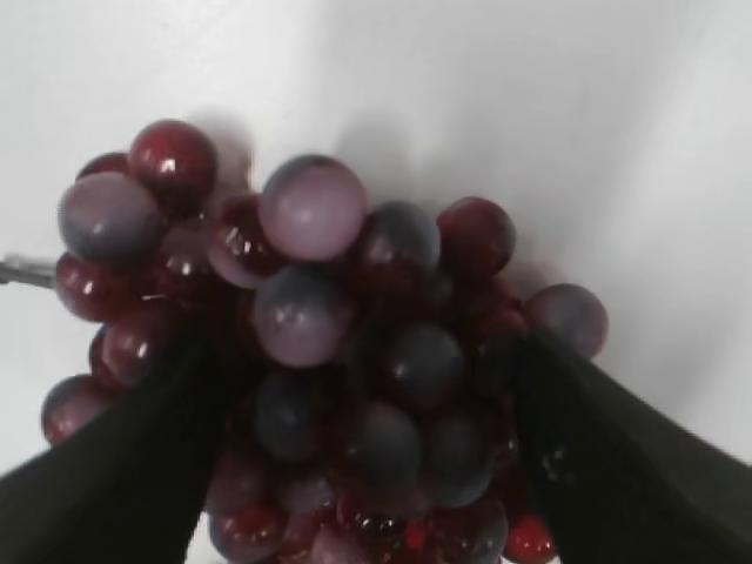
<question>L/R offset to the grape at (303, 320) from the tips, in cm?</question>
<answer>That's 1.2 centimeters to the left.</answer>
